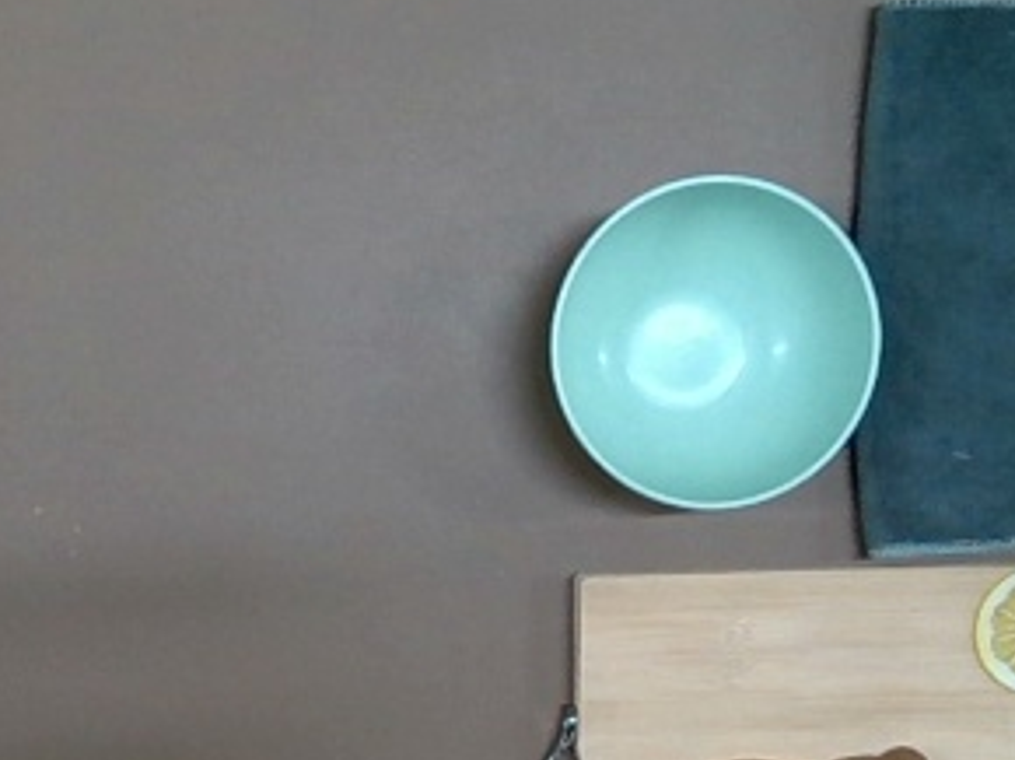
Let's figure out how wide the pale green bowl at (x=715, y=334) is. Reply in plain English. The width across the pale green bowl at (x=715, y=334) works out to 13.1 centimeters.
